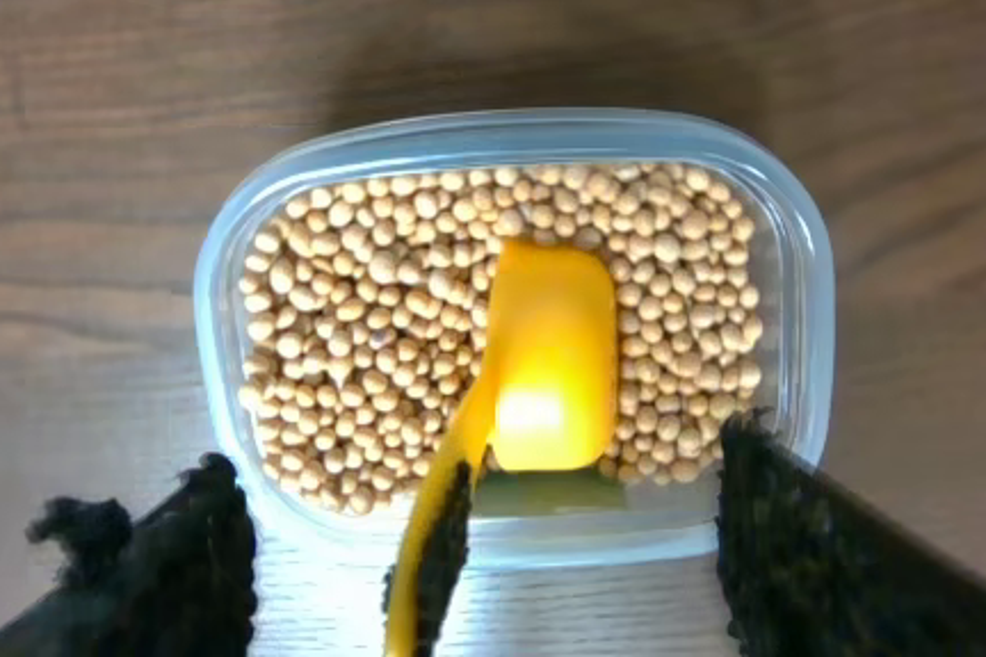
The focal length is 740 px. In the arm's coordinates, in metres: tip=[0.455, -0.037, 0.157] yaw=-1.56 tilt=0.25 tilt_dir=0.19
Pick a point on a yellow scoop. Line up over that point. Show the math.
Yellow scoop: at (537, 409)
Where the gripper would land: (477, 293)
Gap right in the picture ≈ 0.016 m
Gap up in the picture ≈ -0.021 m
Picture right, in the arm's axes = (cos(yaw), sin(yaw)) = (cos(-1.56), sin(-1.56)) = (0.011, -1.000)
Picture up, in the arm's axes = (-sin(yaw), cos(yaw)) = (1.000, 0.011)
Move = gap right × picture right + gap up × picture up = 0.016 × (0.011, -1.000) + (-0.021) × (1.000, 0.011) = (-0.021, -0.016) m
Target = tip + move = (0.455, -0.037) + (-0.021, -0.016) = (0.434, -0.053) m
Length of the move = √((-0.021)² + (-0.016)²) = 0.026 m
Lined up before the move (within 0.02 m)? 0.026 ≥ 0.02, so no
